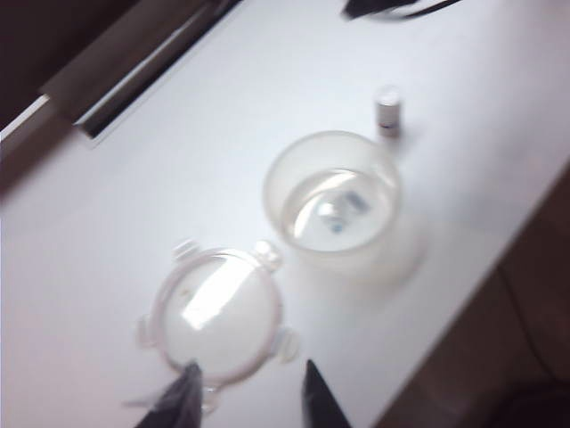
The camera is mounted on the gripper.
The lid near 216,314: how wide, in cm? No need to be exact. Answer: 16 cm.
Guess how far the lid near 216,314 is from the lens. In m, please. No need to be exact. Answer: 0.49 m.
